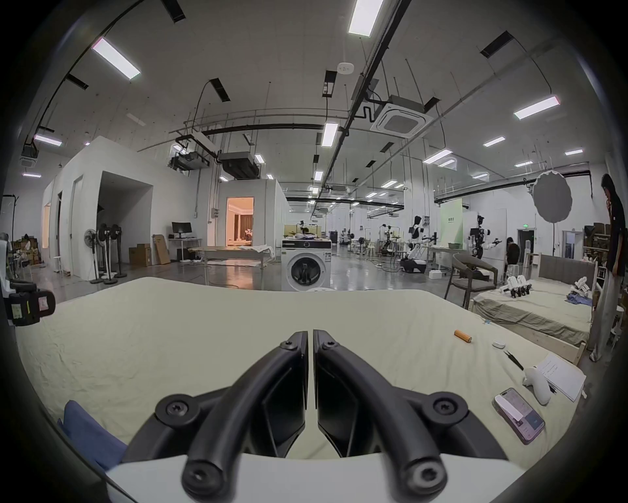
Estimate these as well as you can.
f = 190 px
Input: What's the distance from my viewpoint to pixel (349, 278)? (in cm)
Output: around 408.5 cm
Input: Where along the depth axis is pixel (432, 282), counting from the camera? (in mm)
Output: around 3549 mm
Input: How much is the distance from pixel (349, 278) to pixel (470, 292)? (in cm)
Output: around 273.5 cm
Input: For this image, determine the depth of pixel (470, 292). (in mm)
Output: around 1500 mm
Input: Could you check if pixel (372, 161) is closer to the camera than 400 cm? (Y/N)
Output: N
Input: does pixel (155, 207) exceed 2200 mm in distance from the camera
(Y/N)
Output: Y
